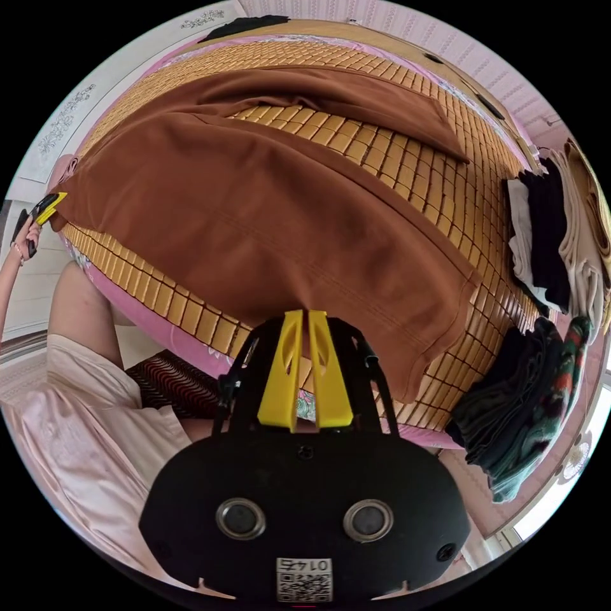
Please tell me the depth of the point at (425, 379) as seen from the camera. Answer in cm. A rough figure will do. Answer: around 19 cm
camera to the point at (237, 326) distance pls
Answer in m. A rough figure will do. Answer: around 0.17 m
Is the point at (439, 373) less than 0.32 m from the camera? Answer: yes
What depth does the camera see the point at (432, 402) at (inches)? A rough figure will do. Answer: around 7 in
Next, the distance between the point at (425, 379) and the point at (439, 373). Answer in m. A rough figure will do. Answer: around 0.03 m
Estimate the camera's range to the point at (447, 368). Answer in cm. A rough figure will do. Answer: around 19 cm
